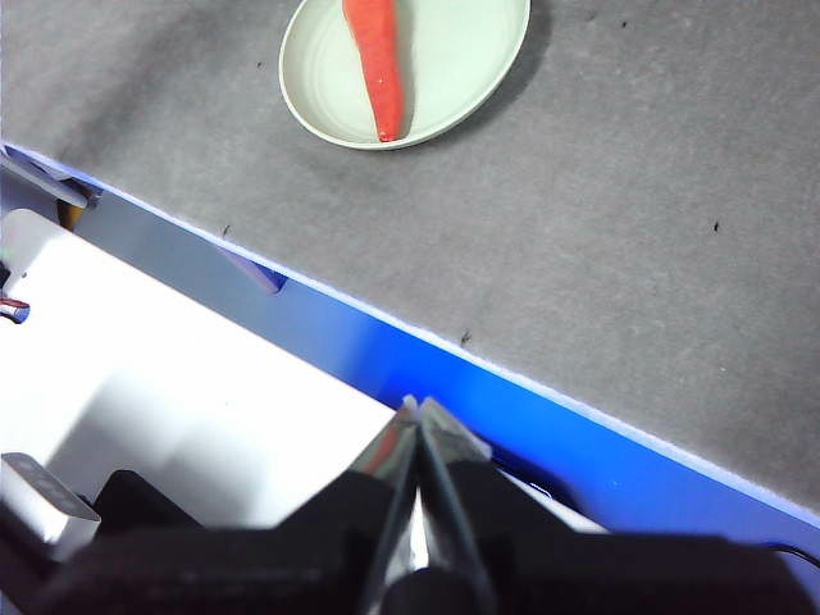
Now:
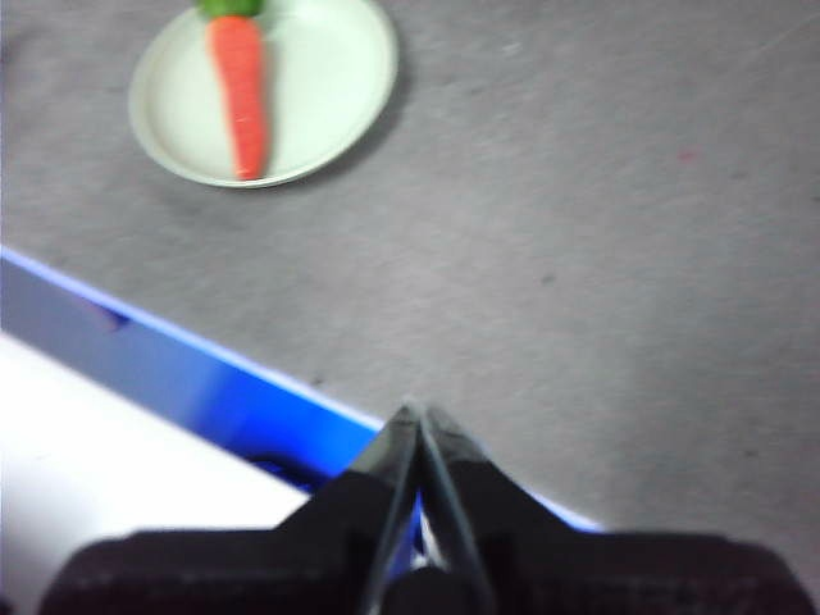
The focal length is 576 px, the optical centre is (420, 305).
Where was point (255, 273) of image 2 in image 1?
[400, 233]
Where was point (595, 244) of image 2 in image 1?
[773, 183]
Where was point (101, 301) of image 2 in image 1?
[265, 264]
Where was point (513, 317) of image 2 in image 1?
[674, 269]
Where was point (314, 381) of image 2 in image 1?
[461, 338]
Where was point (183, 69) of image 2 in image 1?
[324, 36]
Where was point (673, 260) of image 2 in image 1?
out of view
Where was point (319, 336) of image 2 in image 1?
[465, 293]
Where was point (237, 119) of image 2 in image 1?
[378, 80]
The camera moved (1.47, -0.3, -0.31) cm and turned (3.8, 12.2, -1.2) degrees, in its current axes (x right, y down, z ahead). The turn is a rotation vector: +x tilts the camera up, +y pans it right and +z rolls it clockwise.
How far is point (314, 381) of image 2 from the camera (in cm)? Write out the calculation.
In image 1: (461, 338)
Lens distortion: small
With the camera's turn undone = (461, 338) rotated by (-3.8, -12.2, 1.2) degrees = (336, 377)
Disparity in x = 336 − 314 = 22 px
Pixels from centre = 336 − 420 = -84 px
Depth = (focal length × move right − pixels from centre × move ahead) ÷ disparity = (576 × 1.47 − (-84) × (-0.31)) ÷ 22 = (846.72 − 26.04) ÷ 22 = 820.68 ÷ 22 = 37.3 cm
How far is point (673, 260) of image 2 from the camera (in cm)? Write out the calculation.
In image 1: out of view, so can't triangulate
Depth ≈ 37.0 cm
